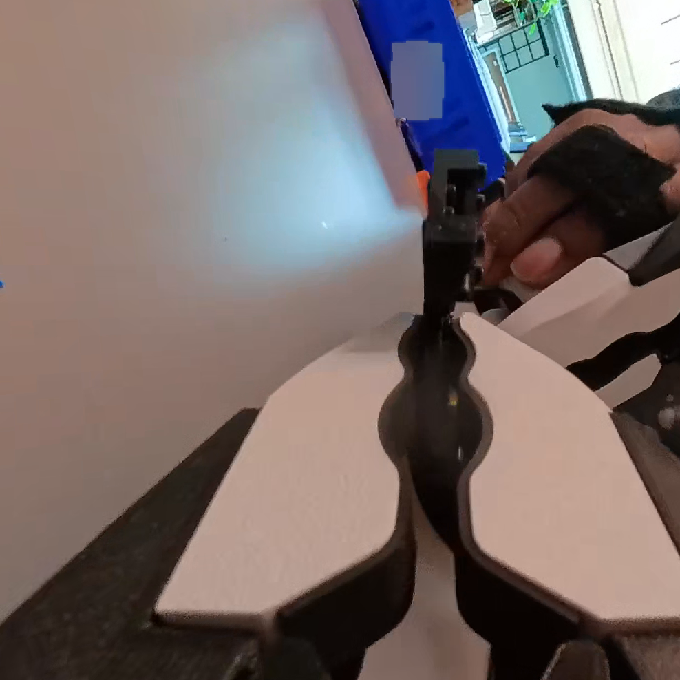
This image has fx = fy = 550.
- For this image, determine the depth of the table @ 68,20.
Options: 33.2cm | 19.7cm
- 19.7cm
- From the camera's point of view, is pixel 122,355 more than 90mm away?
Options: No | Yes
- Yes
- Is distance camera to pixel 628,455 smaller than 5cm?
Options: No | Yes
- No
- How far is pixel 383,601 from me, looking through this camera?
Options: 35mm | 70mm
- 70mm
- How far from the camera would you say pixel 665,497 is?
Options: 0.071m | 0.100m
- 0.071m
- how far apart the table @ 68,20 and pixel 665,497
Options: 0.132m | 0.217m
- 0.217m
